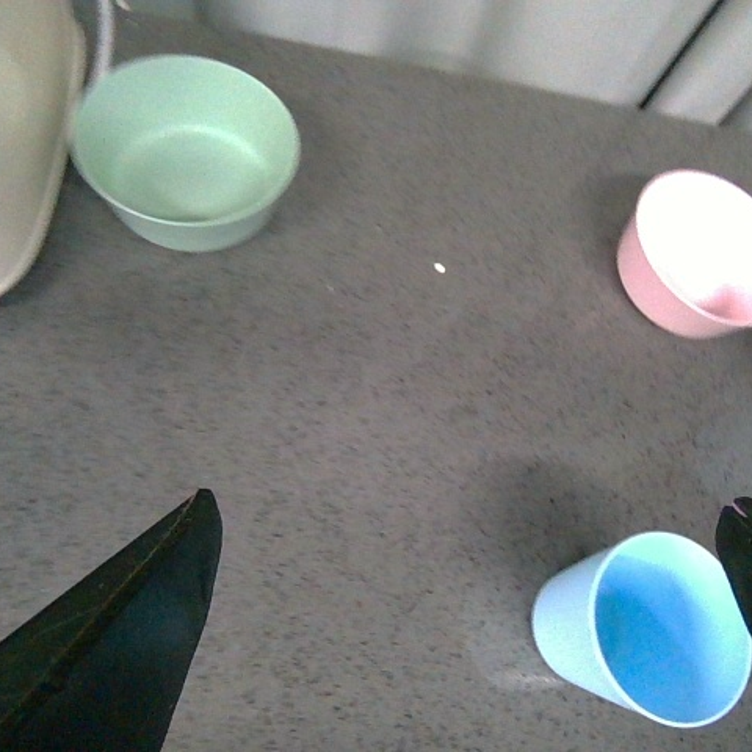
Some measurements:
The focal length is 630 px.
In this image, is the green bowl located at (x=185, y=151) narrower than 49 mm?
No

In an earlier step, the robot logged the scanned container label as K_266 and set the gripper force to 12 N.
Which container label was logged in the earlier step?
K_266

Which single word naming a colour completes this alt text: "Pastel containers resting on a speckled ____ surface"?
Grey

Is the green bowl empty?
Yes, it is empty.

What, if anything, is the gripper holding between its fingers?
It is holding nothing.

If I'm looking through this camera, how far away is the green bowl located at (x=185, y=151)?
Approximately 383 mm

